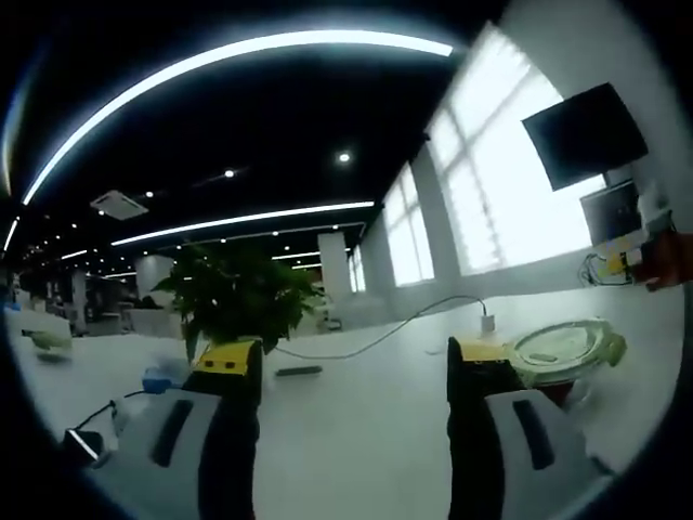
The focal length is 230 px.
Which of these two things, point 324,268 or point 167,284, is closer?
point 167,284

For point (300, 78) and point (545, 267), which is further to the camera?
point (300, 78)

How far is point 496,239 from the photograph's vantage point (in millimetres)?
1685

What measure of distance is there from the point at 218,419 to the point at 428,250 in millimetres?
3127

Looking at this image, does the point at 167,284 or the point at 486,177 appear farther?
the point at 486,177

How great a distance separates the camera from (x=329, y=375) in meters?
0.48

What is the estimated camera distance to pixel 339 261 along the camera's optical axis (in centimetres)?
565.5

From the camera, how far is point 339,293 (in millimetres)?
5320

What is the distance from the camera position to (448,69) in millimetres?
1718

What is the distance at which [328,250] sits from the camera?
224.01 inches

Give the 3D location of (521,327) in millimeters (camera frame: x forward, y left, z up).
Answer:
(484, -464, -217)

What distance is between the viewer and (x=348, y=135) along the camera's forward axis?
9.069ft

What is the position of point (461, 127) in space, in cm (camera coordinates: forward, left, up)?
(187.2, -107.6, 122.3)

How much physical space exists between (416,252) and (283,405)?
3.25 m

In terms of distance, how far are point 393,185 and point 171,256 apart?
17.552ft

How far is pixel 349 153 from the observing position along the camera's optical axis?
3.08m

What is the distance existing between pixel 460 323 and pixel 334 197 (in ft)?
12.17

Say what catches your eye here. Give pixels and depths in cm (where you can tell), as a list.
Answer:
- white tabletop [357, 432]: 22.9 cm
- potted plant [234, 298]: 36.0 cm
- container [565, 353]
- wall monitor [584, 135]
